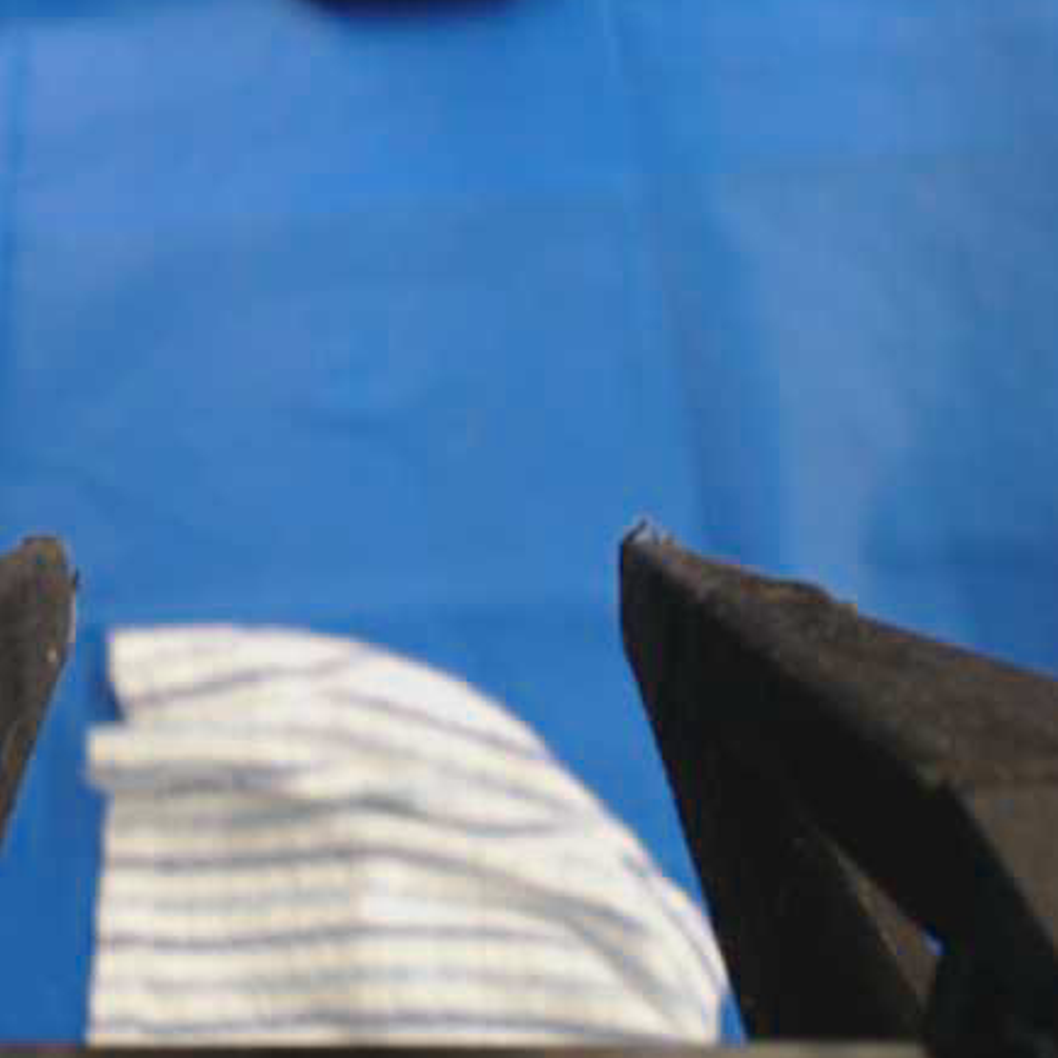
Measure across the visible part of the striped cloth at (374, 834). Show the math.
Physical span ≈ 17.6 cm
Opposite edges: (106, 834), (631, 834)
Apparent span = 631 − 106 = 525 px
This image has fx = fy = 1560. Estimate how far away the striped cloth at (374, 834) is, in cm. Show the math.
Depth = focal length × physical span / apparent span = 1560 × 17.6 / 525 = 52.3 cm
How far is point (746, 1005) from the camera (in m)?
0.13
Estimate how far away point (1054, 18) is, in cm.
67.2
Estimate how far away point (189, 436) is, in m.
0.61
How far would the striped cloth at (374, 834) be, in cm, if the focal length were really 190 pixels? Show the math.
Depth = focal length × physical span / apparent span = 190 × 17.6 / 525 = 6.4 cm
